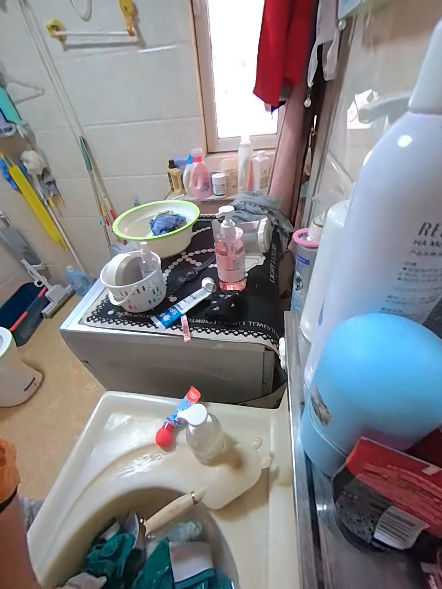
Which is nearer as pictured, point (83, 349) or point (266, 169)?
point (83, 349)

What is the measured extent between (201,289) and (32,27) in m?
1.75

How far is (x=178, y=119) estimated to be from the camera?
1500mm

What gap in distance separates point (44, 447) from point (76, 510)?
3.991 ft

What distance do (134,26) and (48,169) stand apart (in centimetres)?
110.0

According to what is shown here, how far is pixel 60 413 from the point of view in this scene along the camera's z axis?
142.9 centimetres

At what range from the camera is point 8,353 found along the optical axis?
1478 mm

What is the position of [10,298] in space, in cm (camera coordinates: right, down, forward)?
(-176.8, 2.9, 197.7)

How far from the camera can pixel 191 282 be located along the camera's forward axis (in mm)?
635

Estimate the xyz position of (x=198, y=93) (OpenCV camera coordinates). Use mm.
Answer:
(-133, -1212, 1422)

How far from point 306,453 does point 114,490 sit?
1.528 ft

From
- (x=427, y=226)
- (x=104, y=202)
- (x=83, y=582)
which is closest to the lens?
(x=427, y=226)

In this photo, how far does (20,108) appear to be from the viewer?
146.4 centimetres

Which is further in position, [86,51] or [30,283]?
[30,283]

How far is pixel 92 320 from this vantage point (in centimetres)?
56.3

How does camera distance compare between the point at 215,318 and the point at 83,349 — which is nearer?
the point at 215,318

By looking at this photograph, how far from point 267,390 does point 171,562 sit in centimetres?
36.8

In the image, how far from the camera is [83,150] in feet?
5.41

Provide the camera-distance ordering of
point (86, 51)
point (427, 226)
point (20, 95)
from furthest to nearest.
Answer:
point (20, 95) → point (86, 51) → point (427, 226)

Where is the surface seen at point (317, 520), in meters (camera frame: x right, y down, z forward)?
(0.067, 0.157, 0.163)

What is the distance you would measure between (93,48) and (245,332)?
168.9cm

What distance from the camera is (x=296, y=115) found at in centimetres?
71.2

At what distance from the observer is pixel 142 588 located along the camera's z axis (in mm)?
406
